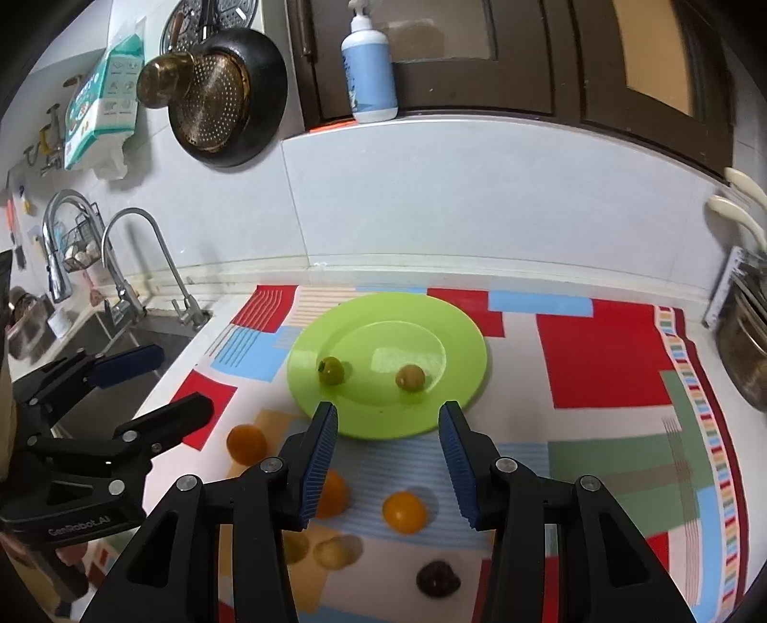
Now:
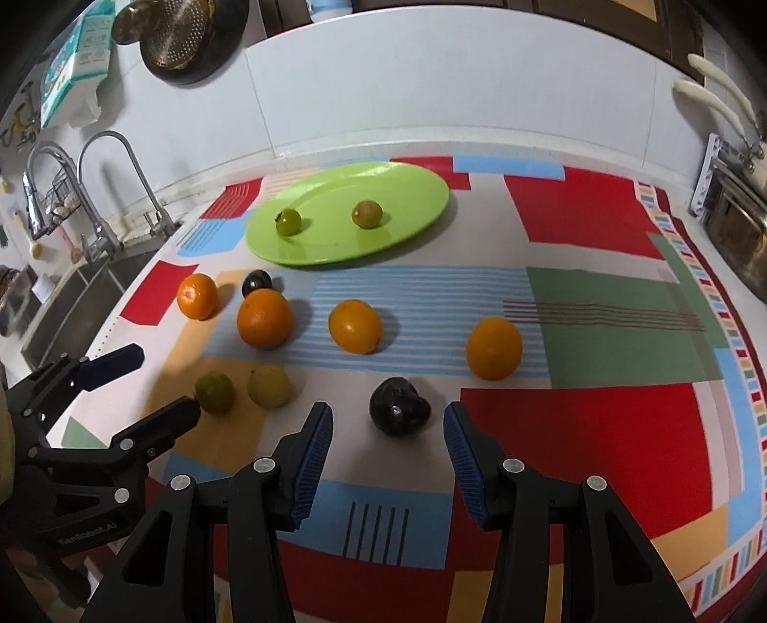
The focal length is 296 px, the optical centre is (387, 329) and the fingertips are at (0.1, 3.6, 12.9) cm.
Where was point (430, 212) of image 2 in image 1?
[469, 378]
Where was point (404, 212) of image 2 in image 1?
[443, 370]
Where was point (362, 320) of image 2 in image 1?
[408, 509]
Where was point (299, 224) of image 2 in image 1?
[342, 376]
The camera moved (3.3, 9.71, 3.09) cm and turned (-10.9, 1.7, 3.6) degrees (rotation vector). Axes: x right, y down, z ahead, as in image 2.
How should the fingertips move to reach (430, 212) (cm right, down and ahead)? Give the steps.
Match in image 1: (469, 378)
Lens distortion: too large to triangulate
Depth ~ 24.7 cm
Right of the camera ~ 3.8 cm
Down from the camera ~ -10.5 cm
From the fingertips = (right, down, depth) - fingertips = (3.8, -10.5, 24.7) - (0.1, 3.6, 12.9) = (3.7, -14.1, 11.8) cm
If I closed now, would that point be between the fingertips? no
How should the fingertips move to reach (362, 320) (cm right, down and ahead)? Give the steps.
Match in image 1: (408, 509)
Lens distortion: too large to triangulate
Depth ~ 16.6 cm
Right of the camera = (x - centre x) * depth / focal length = (362 - 387) * 16.6 / 296 = -1.4 cm
Down from the camera = (y - centre y) * depth / focal length = (320 - 329) * 16.6 / 296 = -0.5 cm
From the fingertips = (right, down, depth) - fingertips = (-1.4, -0.5, 16.6) - (0.1, 3.6, 12.9) = (-1.5, -4.1, 3.7) cm
If I closed now, would that point be between the fingertips? no
